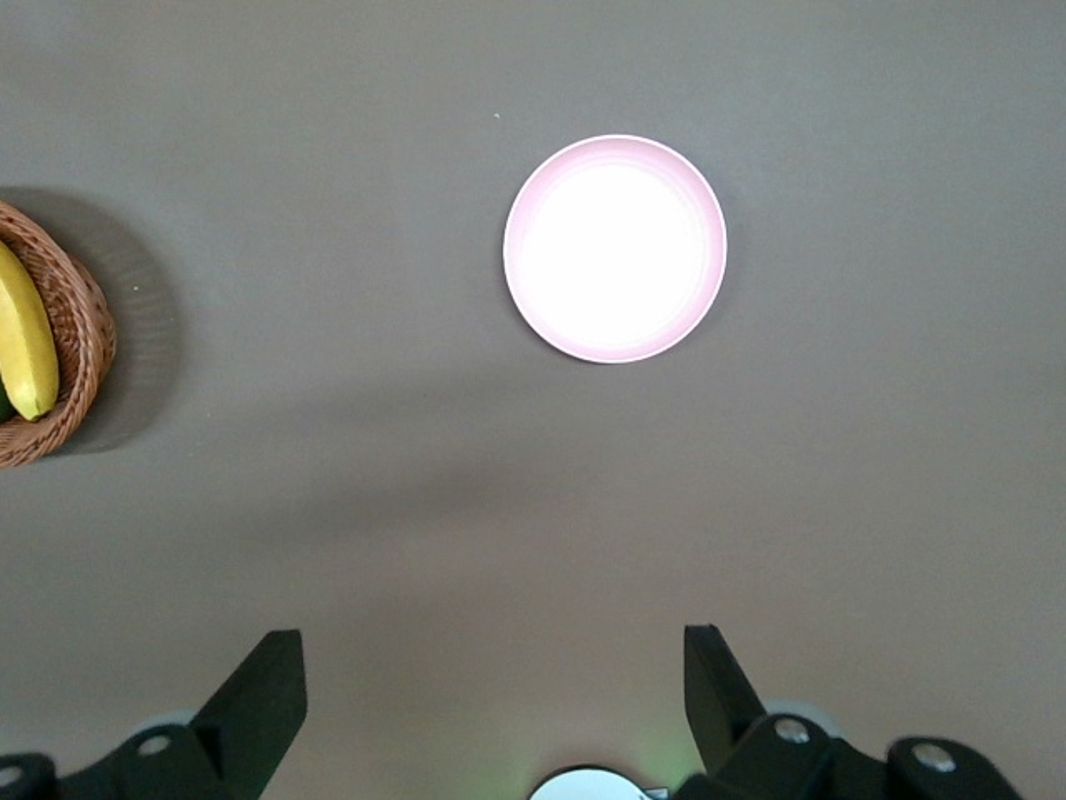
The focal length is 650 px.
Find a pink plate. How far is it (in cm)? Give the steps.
Location: (617, 250)
Edge pixels: (615, 135), (615, 364)
Apparent size = 364 - 135 = 229 px
True size ~ 20.0 cm
Distance = focal length * true size / apparent size = 650 * 20.0 / 229 = 56.8 cm
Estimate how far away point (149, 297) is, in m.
0.606
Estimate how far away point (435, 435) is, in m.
0.629
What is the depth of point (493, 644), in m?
0.674
